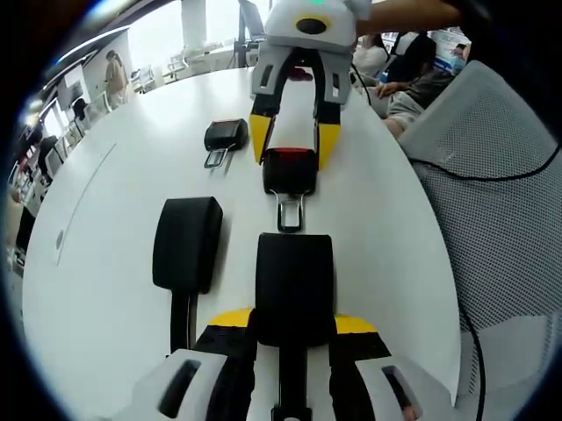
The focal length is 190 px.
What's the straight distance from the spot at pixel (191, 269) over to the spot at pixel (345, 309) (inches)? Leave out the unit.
4.6
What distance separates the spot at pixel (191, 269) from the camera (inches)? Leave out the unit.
4.5
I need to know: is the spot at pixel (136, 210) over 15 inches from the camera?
no
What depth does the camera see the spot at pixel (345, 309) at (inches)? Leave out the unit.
5.1
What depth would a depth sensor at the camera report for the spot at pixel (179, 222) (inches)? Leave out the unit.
4.9
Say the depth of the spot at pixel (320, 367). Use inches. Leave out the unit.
4.1
